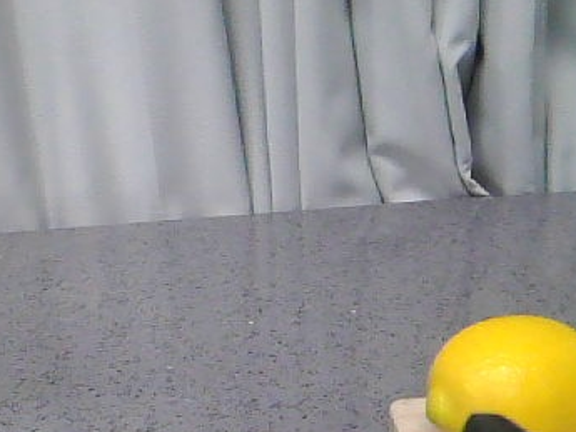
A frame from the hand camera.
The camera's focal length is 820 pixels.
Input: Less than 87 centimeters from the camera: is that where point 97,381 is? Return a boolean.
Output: true
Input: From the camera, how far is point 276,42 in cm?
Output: 69.6 centimeters
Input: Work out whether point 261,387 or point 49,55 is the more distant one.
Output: point 49,55
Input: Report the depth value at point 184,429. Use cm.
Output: 45.8 centimeters
